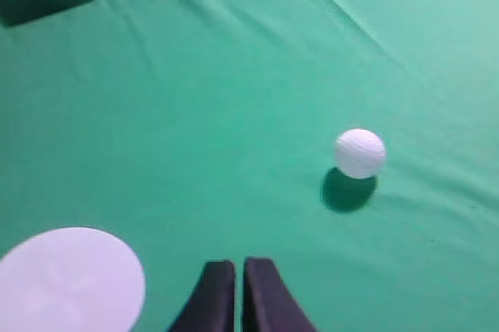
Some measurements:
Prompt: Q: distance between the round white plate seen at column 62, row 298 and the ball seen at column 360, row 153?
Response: 24.8 cm

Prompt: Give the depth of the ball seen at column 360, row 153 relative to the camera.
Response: 42.7 cm

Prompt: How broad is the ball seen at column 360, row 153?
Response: 3.8 cm

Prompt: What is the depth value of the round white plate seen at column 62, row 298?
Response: 40.8 cm

